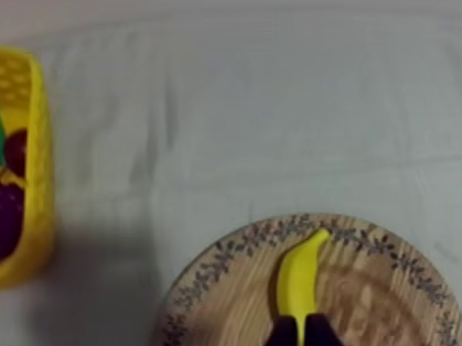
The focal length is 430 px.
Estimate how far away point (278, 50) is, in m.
0.508
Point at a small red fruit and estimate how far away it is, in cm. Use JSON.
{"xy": [18, 150], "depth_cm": 37.9}
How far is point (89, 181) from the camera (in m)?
0.427
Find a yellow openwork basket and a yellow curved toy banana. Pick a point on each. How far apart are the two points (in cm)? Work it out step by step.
Yellow openwork basket: at (36, 204), depth ≈ 30.9 cm
Yellow curved toy banana: at (299, 282), depth ≈ 40.8 cm
Gap across the image ≈ 23.2 cm
Depth gap = 40.8 - 30.9 = 9.9 cm
Distance = sqrt(gap across the image^2 + depth gap^2) = sqrt(23.2^2 + 9.9^2) = 25.2 cm
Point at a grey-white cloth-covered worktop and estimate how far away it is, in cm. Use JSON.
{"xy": [362, 116], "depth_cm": 50.2}
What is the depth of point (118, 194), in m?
0.429
